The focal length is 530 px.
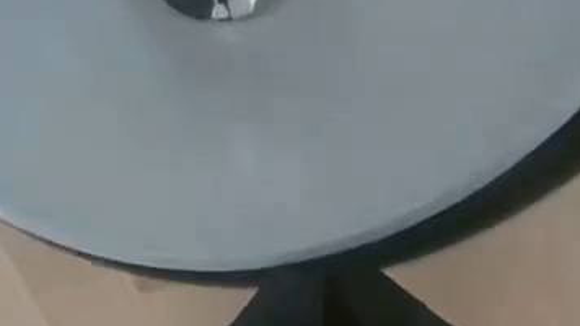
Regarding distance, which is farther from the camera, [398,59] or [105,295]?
[105,295]

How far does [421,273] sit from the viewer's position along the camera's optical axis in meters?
0.18

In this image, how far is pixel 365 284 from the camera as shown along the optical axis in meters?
0.08

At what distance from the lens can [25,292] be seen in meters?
0.21

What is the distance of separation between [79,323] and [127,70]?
4.79 inches

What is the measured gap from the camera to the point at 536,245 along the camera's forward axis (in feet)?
0.55

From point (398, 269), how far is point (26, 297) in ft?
0.48

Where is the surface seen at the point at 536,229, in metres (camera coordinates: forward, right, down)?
(0.167, 0.077, 0.021)

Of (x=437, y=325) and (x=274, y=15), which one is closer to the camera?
(x=437, y=325)

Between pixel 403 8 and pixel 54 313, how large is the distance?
0.579ft

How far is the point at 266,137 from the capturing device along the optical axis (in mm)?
133

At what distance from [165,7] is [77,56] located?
0.095ft

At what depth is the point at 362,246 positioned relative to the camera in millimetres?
104

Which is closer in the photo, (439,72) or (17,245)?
(439,72)

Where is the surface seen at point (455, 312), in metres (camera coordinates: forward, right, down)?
(0.181, 0.056, 0.051)

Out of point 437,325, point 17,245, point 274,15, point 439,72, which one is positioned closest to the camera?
point 437,325

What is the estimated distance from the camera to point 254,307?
7.2cm

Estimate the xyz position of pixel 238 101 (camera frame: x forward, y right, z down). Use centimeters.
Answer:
(14.1, -1.4, -1.6)

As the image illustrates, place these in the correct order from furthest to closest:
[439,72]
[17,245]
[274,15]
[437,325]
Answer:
[17,245] > [274,15] > [439,72] > [437,325]

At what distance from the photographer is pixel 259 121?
0.449 ft

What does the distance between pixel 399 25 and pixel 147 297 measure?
0.14m

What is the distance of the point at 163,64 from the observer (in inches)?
5.68

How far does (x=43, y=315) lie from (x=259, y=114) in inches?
5.55
